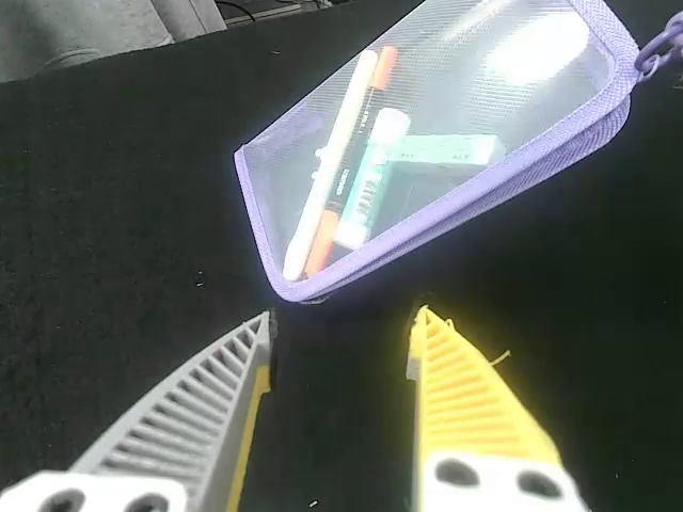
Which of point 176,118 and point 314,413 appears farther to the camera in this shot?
point 176,118

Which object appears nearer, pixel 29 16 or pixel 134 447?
pixel 134 447

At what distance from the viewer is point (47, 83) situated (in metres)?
0.39

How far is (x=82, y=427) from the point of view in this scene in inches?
10.32

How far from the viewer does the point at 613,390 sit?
0.878ft

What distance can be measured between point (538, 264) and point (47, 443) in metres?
0.30

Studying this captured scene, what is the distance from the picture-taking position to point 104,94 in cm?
38.4

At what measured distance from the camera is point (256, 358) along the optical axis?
0.365ft

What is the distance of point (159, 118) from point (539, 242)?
28.6 centimetres

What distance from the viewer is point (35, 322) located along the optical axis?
29.2 centimetres

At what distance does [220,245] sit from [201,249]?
0.040ft

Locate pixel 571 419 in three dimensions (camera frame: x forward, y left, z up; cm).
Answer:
(26.1, -13.0, -9.1)

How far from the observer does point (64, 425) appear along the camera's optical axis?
10.36 inches

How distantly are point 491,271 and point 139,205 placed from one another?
0.777ft

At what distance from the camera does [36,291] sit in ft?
0.99

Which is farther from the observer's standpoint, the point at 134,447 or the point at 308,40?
the point at 308,40

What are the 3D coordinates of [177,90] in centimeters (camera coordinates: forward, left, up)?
(38.3, 11.9, 12.6)

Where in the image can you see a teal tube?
[367, 176]
